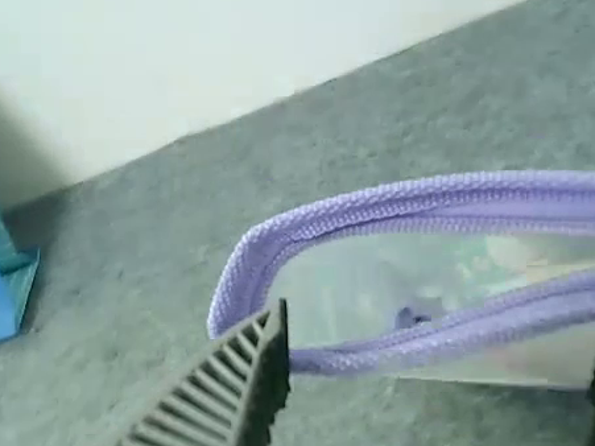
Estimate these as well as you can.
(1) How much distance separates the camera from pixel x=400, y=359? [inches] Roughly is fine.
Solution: 5 in
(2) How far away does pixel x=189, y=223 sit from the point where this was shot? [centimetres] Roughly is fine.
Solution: 45 cm
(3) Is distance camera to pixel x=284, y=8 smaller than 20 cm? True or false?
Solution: false
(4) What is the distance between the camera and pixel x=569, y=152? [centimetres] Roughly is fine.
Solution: 37 cm
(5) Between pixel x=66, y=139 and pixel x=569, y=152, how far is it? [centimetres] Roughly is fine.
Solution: 39 cm
